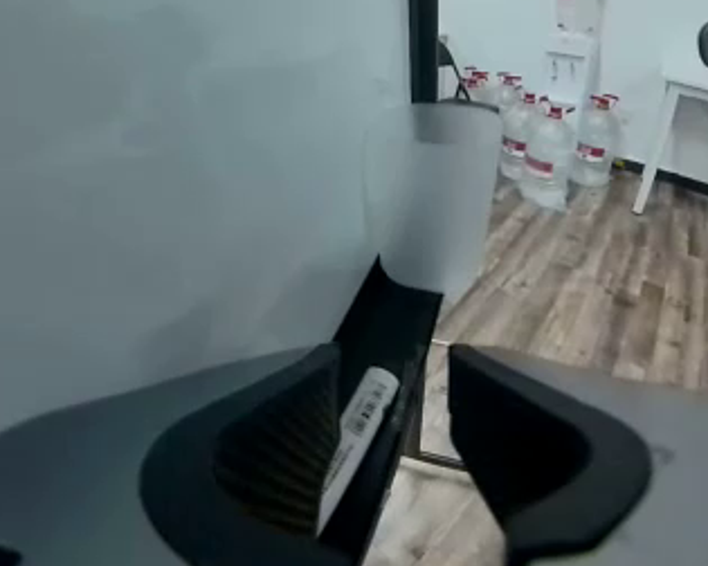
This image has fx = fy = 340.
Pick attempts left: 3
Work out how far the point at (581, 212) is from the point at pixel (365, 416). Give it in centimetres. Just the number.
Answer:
193.0
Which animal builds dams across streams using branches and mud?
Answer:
The beaver builds dams across streams.
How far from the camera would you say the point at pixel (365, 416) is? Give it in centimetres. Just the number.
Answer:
16.1
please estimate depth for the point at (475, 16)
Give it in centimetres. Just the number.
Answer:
190.0
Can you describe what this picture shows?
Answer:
A gripper with two dark fingers is beside a whitish panel with a black tray holding a white, marker-like object, with large clear bottles and a white table on a wood-look floor in the background.
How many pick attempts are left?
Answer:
There are 3 pick attempts left.
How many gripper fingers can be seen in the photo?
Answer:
Two gripper fingers can be seen.
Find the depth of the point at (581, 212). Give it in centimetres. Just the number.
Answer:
159.2
